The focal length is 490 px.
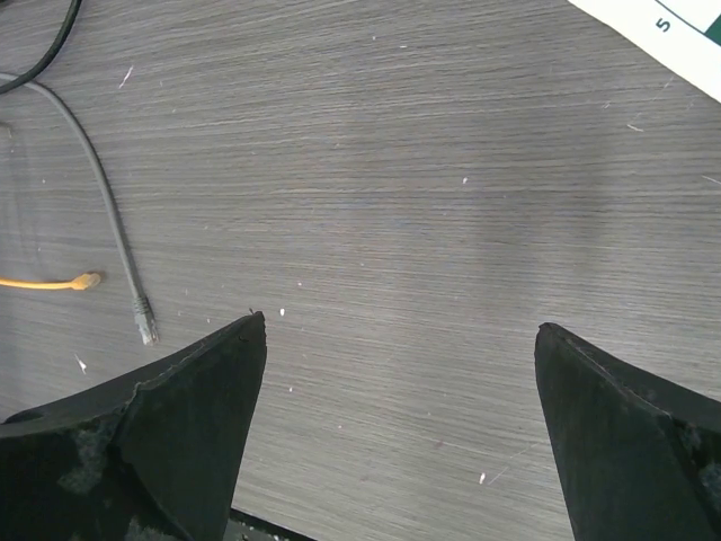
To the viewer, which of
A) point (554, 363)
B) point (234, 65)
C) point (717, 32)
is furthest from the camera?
point (234, 65)

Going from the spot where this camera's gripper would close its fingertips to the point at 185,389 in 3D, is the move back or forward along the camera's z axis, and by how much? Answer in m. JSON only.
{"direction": "back", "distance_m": 0.049}

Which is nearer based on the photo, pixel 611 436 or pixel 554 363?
pixel 611 436

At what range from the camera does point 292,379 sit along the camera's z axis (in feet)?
1.267

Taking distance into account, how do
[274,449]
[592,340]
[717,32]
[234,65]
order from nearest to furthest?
[717,32] < [592,340] < [234,65] < [274,449]

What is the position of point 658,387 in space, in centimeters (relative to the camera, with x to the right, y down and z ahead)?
(5.6, 2.2, 8.6)

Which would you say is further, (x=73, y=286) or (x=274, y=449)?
(x=73, y=286)

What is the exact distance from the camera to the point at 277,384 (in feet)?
1.295

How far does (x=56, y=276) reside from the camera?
52.4 cm

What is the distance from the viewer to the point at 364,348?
1.141ft

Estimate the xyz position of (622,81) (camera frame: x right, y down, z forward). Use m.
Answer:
(0.136, -0.098, 0.240)

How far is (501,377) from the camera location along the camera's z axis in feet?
0.982

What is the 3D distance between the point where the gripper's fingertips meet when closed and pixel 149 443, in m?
0.079

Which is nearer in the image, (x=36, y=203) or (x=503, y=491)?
(x=503, y=491)

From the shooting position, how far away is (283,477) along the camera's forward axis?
1.340ft

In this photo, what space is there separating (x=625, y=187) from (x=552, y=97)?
0.063 m

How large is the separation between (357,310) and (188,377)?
24.6 centimetres

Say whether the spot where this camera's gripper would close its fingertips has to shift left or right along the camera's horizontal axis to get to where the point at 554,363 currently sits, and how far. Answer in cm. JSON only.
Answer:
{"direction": "right", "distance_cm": 4.0}

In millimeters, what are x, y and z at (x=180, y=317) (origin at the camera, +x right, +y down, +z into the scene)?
(-155, 41, 440)

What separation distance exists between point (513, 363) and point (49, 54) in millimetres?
479

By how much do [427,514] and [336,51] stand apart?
325mm

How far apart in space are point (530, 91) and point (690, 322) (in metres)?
0.152

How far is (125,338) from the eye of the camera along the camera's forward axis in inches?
19.02

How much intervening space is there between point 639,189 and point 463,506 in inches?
9.22

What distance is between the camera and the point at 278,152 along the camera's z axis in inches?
14.11

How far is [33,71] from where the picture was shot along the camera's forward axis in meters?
0.479

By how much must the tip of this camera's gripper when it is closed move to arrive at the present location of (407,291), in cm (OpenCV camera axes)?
(2.1, -0.4, 17.4)
